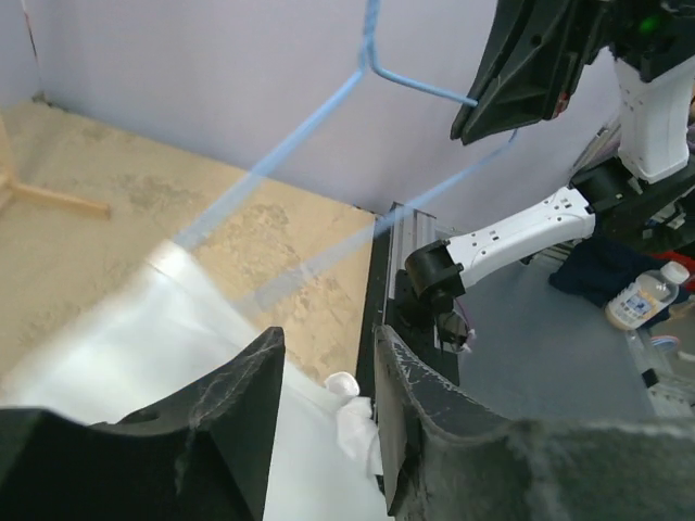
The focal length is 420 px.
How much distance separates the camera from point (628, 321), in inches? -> 33
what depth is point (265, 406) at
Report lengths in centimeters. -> 11
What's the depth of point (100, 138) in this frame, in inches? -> 30
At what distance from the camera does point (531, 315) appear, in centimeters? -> 81
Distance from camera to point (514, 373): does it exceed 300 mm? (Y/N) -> Y.
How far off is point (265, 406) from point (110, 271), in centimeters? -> 58
